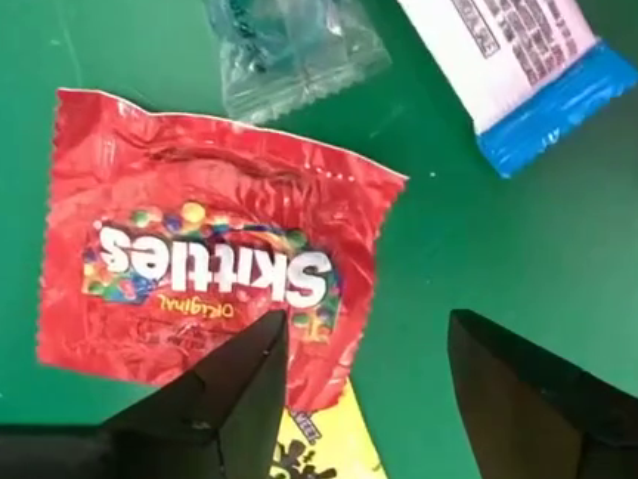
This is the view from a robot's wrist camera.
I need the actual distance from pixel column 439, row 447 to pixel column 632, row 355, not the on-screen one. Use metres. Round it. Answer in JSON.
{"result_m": 0.07}
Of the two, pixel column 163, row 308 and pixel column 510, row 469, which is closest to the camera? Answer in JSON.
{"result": "pixel column 510, row 469"}
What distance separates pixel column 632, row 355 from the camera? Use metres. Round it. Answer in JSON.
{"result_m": 0.14}
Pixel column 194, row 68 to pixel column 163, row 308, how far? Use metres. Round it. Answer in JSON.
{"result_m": 0.06}
